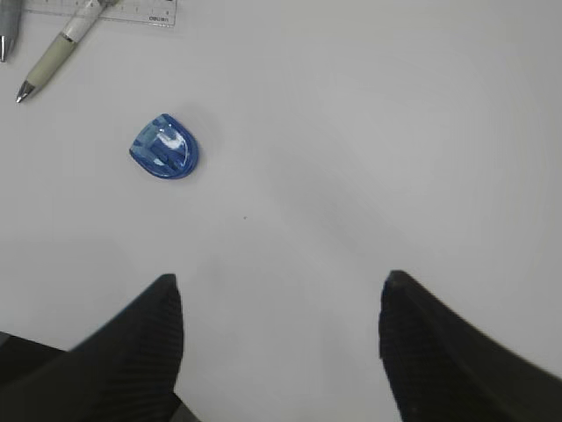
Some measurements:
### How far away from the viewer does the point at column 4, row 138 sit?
0.297m

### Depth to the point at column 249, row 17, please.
0.292m

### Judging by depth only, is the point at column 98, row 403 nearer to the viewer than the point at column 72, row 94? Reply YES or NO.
YES

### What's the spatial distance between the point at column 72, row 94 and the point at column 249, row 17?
0.131m

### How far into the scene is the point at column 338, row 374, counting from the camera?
0.294m

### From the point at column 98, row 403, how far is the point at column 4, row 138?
0.289m

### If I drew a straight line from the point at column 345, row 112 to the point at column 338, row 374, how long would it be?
0.177m

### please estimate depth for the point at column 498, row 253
0.290m

